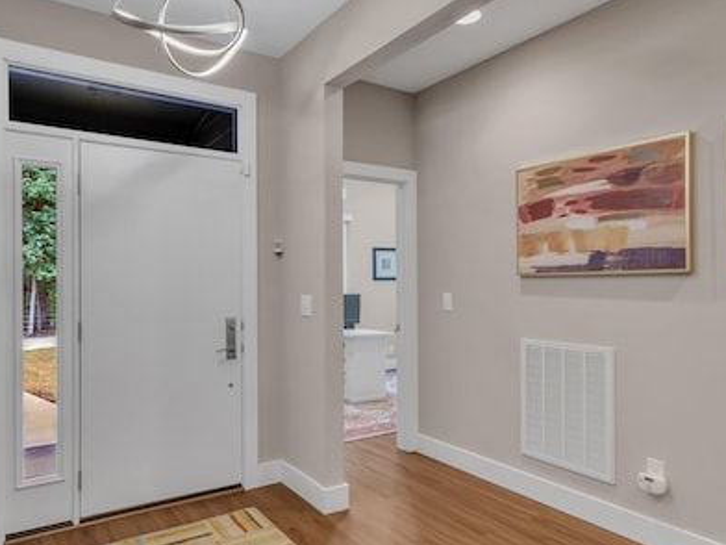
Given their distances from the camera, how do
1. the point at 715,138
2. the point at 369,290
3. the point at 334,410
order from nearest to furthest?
the point at 715,138 → the point at 334,410 → the point at 369,290

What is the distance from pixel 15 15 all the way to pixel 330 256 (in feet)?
6.57

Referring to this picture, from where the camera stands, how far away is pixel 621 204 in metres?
2.87

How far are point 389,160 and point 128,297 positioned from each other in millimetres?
2091

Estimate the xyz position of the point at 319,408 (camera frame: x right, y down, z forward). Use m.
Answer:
(-0.25, 0.77, 3.09)

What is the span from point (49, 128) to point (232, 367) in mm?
1646

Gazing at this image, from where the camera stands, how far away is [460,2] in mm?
2222

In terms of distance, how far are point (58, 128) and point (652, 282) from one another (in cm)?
309

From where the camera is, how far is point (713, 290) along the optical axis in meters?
2.53

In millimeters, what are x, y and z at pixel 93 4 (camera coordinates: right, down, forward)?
(-1414, -1402, 2786)

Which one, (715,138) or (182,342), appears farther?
(182,342)

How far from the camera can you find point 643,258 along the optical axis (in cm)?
277

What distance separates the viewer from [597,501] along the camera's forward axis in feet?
9.64

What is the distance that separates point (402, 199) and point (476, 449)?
1.86 metres

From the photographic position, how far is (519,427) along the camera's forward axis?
3.37 meters

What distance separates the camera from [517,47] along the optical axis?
341cm

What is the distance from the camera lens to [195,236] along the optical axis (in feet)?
10.3

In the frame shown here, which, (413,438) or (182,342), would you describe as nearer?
(182,342)

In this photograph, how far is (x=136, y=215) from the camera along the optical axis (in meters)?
2.94

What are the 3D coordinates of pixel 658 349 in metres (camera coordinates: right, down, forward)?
(1.42, 0.37, 2.73)

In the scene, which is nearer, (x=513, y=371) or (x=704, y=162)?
(x=704, y=162)

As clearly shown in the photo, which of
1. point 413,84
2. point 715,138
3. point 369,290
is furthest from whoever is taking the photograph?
point 369,290

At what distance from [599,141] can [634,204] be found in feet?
1.34
